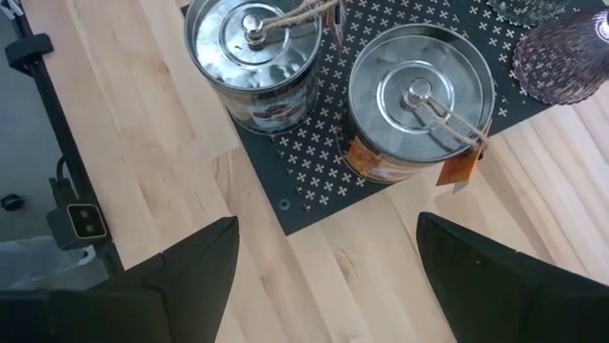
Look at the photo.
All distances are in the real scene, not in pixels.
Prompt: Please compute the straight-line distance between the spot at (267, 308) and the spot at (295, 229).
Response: 6.9 in.

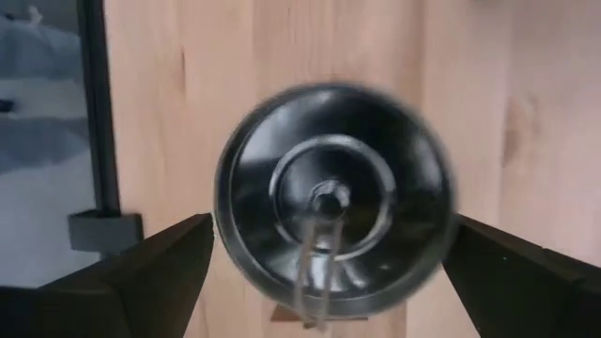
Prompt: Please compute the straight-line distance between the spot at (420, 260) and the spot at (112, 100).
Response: 8.4 in.

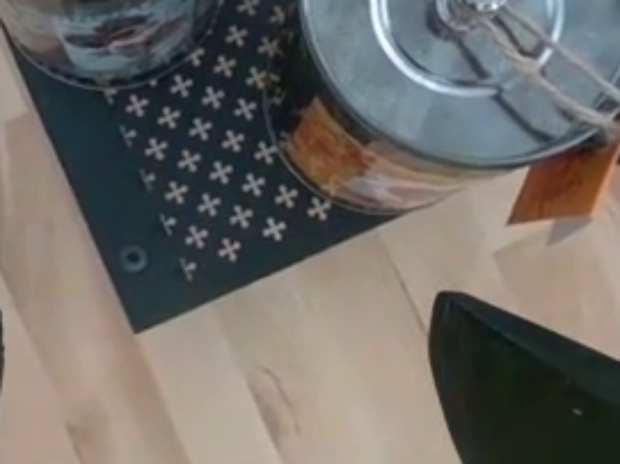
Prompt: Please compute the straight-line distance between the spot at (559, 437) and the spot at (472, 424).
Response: 0.7 in.

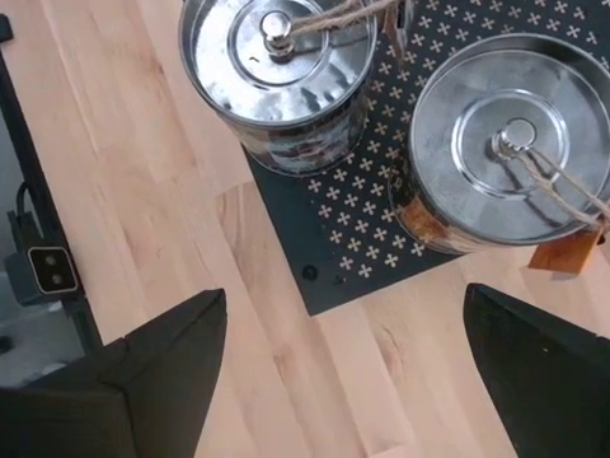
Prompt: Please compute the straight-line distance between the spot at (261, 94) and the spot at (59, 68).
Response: 14.2 in.

